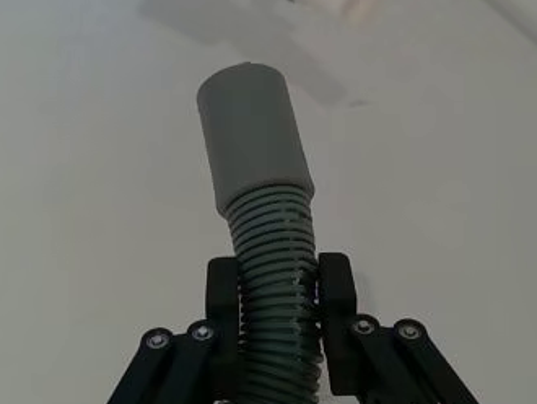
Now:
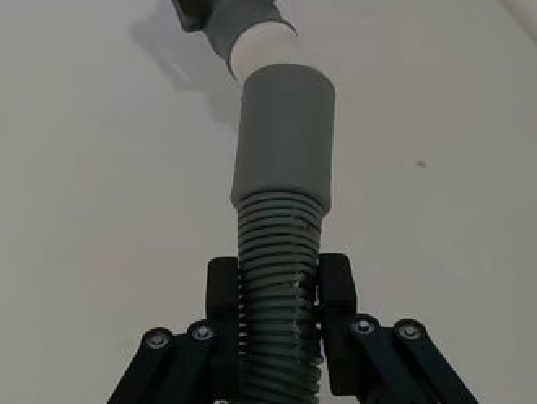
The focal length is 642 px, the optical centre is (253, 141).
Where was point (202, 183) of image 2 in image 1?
[146, 154]
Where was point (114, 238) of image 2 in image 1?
[67, 219]
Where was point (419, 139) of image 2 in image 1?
[353, 80]
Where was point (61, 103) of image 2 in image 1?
out of view
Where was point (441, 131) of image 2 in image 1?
[374, 69]
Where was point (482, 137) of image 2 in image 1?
[414, 69]
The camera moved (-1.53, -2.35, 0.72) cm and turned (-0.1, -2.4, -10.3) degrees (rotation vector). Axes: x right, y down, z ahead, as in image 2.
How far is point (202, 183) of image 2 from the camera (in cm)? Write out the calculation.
Match in image 1: (146, 154)
Lens distortion: small
Corrected for the turn = (146, 154) rotated by (0.1, 2.4, 10.3) degrees = (173, 136)
Disparity in y = 136 - 183 = -47 px
Pixels from centre = 136 - 141 = -5 px
Depth = (focal length × move down - pixels from centre × move ahead) / disparity = (642 × (-2.35) - (-5) × 0.72) / (-47) = (-1508.7 - (-3.6)) / (-47) = -1505.1 / (-47) = 32.0 cm
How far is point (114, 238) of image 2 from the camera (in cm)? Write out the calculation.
Match in image 1: (67, 219)
Lens distortion: small
Corrected for the turn = (67, 219) rotated by (0.1, 2.4, 10.3) degrees = (85, 185)
Disparity in y = 185 - 238 = -53 px
Pixels from centre = 185 - 141 = 44 px
Depth = (focal length × move down - pixels from centre × move ahead) / disparity = (642 × (-2.35) - 44 × 0.72) / (-53) = (-1508.7 - 31.68) / (-53) = -1540.38 / (-53) = 29.1 cm
